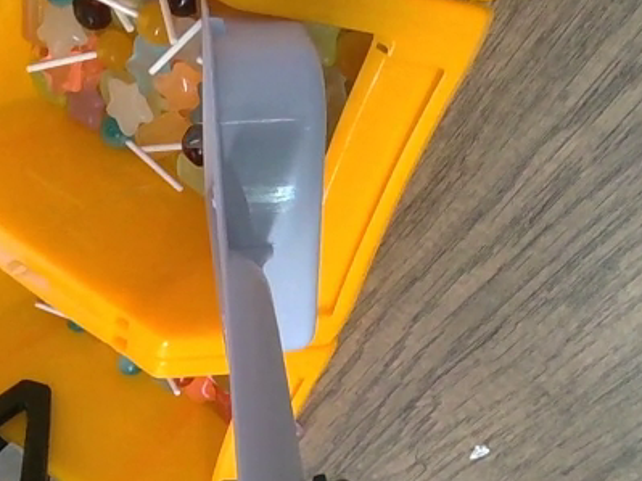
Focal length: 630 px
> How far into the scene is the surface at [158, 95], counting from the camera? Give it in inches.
Around 9.1 inches.
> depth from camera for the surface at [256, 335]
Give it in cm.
Approximately 10.2 centimetres.
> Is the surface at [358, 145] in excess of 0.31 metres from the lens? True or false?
false
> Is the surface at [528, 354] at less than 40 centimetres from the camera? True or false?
true
